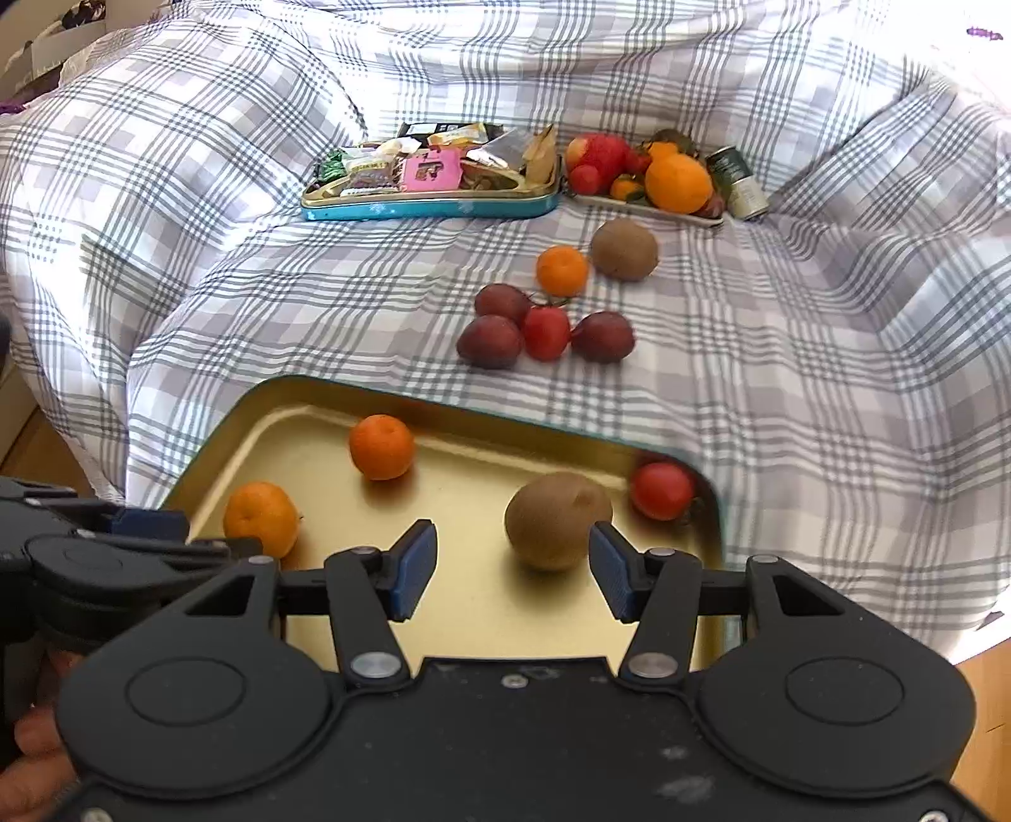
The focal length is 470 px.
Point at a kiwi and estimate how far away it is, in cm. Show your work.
Pixel: (558, 520)
Edge pixels: (522, 564), (586, 475)
Apparent size = √((586 - 522)² + (564 - 475)²) = 110 px
True size ≈ 5.7 cm
Distance = focal length × true size / apparent size = 470 × 5.7 / 110 = 24.4 cm
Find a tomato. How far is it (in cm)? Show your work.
Pixel: (662, 490)
Edge pixels: (662, 461), (662, 521)
Apparent size = 521 - 461 = 60 px
True size ≈ 3.5 cm
Distance = focal length × true size / apparent size = 470 × 3.5 / 60 = 27.4 cm
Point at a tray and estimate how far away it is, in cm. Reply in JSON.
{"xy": [481, 601], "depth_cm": 23.6}
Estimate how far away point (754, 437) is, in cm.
28.3
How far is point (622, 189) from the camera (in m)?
0.47
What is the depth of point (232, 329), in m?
0.36
